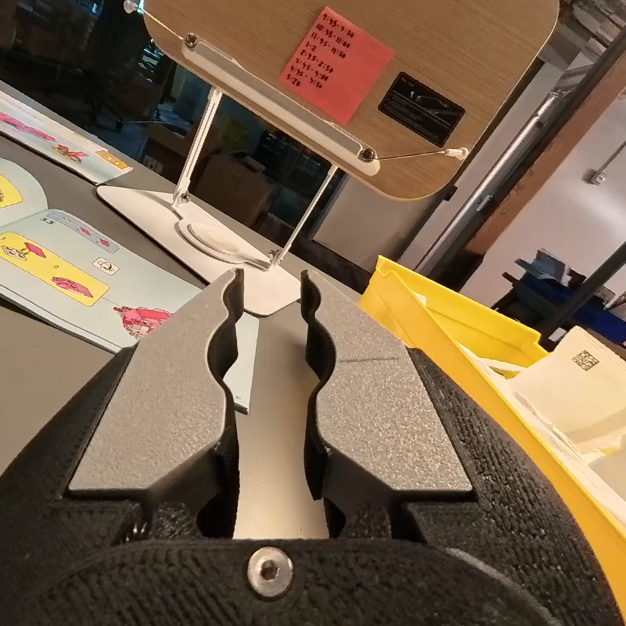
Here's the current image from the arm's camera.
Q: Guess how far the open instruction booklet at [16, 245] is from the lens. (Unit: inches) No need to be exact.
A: 9 in
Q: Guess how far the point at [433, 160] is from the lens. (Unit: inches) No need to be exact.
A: 14 in
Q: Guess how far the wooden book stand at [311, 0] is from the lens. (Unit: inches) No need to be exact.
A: 14 in
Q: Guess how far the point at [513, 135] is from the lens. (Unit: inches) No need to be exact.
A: 149 in
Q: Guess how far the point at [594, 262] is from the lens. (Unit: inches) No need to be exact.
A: 195 in
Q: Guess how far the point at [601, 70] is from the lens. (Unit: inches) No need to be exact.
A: 97 in
